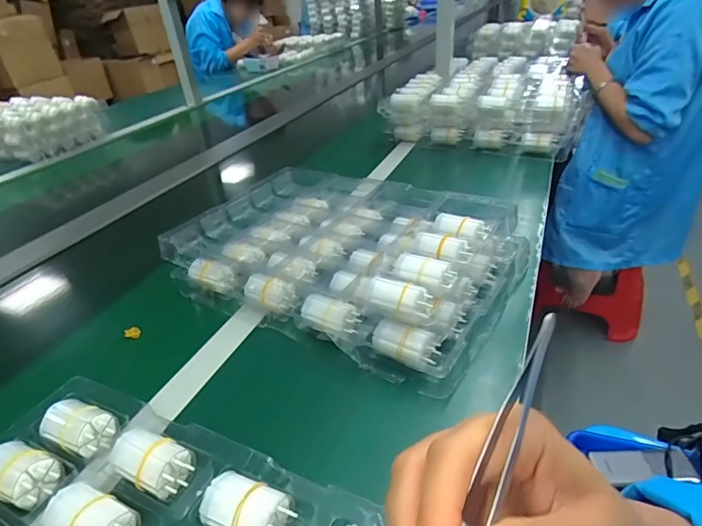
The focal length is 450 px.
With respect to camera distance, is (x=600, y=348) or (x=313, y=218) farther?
(x=600, y=348)

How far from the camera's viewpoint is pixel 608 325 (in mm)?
1382

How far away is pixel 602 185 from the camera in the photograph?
1174 mm

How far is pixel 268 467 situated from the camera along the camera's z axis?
339mm

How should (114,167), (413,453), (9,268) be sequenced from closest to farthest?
1. (413,453)
2. (9,268)
3. (114,167)

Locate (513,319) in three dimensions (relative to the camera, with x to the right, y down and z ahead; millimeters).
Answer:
(183, 63, 502)

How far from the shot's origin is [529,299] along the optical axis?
0.535 metres

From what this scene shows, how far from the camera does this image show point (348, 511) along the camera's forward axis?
310 millimetres

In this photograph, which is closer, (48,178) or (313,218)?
(313,218)

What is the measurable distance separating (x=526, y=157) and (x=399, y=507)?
843mm

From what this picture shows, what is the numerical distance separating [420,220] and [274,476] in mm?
384

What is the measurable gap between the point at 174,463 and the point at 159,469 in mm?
11

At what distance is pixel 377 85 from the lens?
2571mm

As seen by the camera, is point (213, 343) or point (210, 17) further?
point (210, 17)

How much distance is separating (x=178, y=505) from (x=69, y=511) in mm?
73

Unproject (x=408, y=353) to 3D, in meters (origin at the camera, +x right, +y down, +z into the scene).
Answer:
(0.055, 0.086, 0.427)

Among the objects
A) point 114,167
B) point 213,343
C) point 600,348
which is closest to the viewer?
point 213,343

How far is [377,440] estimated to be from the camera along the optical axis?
38.5cm

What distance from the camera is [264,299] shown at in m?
0.515

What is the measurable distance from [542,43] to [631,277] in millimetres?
1100

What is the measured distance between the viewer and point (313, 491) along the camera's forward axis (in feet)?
1.059

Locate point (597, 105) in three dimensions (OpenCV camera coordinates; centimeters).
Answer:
(63.9, -41.0, 116.1)

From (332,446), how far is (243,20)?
2186 millimetres
